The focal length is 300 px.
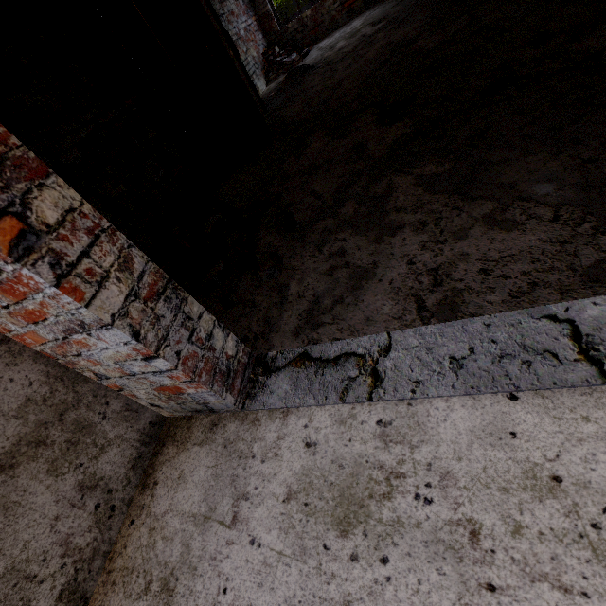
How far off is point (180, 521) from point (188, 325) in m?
0.78

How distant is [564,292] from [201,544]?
5.21 feet

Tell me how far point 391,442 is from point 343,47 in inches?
294

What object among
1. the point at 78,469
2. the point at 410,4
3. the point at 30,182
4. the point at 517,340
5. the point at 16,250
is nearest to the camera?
the point at 16,250

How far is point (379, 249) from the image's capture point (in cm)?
167

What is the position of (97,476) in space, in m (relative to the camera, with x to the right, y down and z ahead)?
(-0.88, 0.74, 1.29)

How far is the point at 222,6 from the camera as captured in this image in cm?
645

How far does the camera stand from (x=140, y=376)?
4.13 feet

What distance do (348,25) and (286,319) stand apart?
932 centimetres

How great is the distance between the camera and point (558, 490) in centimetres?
77

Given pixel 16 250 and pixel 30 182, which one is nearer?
pixel 16 250

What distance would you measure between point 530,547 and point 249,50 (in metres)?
9.42

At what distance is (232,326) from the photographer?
6.11ft

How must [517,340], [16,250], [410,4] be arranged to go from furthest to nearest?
[410,4] → [517,340] → [16,250]

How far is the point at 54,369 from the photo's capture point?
124 centimetres

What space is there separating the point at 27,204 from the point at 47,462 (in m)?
0.96

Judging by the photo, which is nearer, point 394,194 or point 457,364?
point 457,364

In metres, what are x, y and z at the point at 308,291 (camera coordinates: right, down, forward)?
(0.03, -0.07, 1.73)

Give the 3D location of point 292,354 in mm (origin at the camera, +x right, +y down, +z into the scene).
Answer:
(-53, 252, 1480)

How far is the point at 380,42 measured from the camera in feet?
15.8

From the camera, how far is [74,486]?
122 cm

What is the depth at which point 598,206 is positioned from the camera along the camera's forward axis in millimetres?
1201

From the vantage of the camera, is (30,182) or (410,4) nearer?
(30,182)
